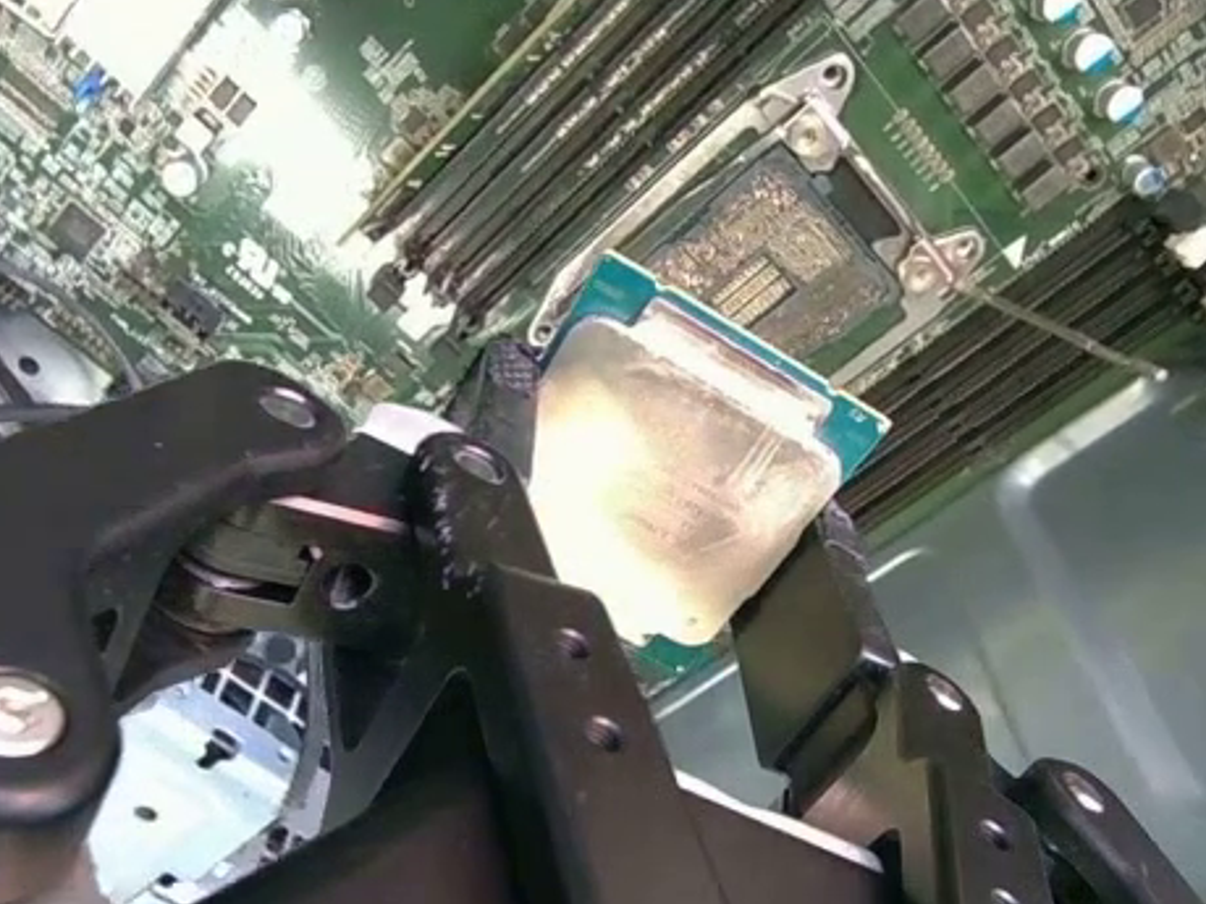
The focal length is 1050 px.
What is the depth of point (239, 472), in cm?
9.3
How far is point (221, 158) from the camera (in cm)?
25.1
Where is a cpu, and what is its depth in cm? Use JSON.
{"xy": [685, 483], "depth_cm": 14.2}
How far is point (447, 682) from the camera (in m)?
0.092
